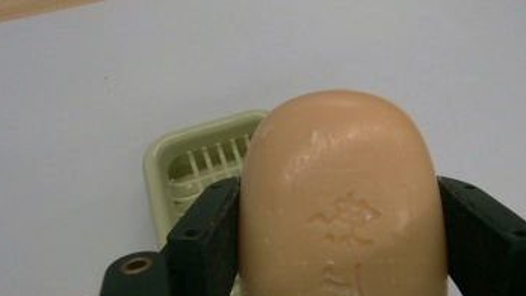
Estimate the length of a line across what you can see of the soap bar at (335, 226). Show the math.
Actual size ~ 5.1 cm
Opposite edges: (239, 226), (442, 226)
Apparent size = 442 - 239 = 203 px
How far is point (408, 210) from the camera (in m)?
0.078
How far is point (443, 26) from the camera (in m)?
0.290
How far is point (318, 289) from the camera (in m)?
0.073
